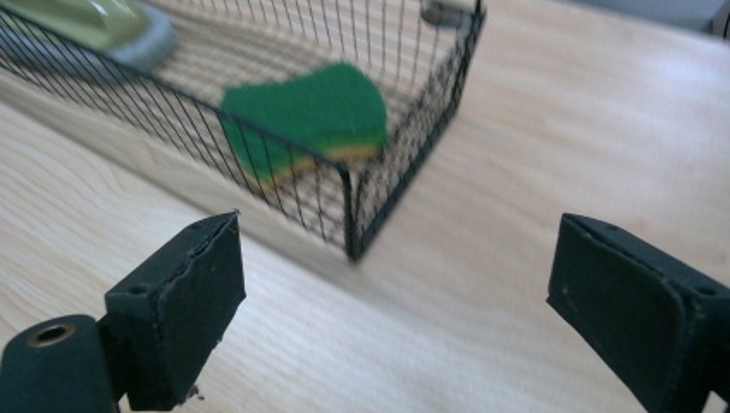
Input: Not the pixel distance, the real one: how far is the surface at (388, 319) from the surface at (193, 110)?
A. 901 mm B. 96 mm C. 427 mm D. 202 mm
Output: D. 202 mm
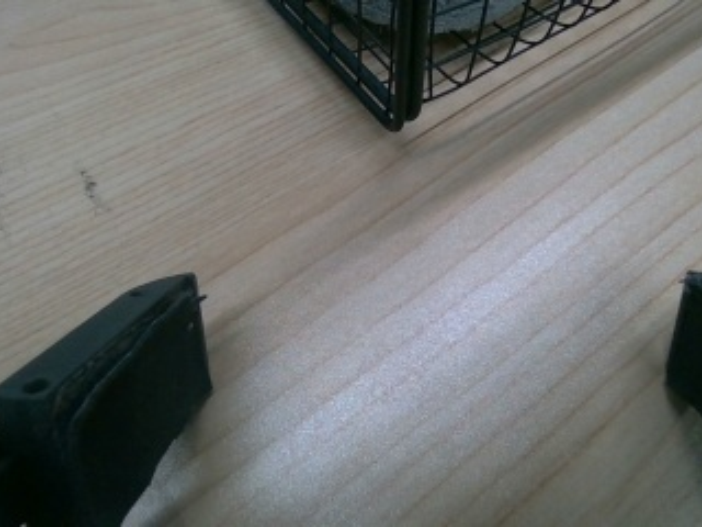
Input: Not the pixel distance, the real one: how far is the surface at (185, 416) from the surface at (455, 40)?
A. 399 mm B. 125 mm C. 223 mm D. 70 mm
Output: B. 125 mm
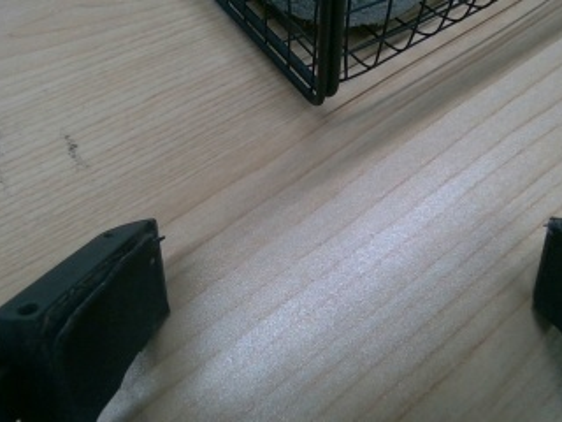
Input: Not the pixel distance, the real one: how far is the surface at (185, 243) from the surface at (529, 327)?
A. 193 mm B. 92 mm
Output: B. 92 mm
